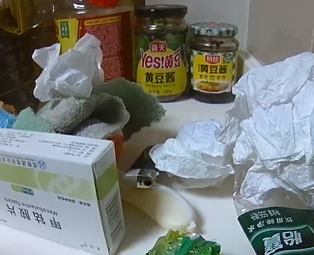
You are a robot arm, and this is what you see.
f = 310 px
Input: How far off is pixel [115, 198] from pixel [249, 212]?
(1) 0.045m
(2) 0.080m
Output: 2
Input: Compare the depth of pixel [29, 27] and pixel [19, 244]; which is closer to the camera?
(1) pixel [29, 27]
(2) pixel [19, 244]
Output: 2
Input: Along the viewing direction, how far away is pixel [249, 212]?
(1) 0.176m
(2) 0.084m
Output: 1
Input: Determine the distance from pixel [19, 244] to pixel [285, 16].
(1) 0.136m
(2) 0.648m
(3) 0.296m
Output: 3
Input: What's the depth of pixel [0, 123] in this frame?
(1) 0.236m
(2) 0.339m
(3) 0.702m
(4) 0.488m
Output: 1
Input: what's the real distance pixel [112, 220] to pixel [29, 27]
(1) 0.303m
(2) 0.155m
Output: 1
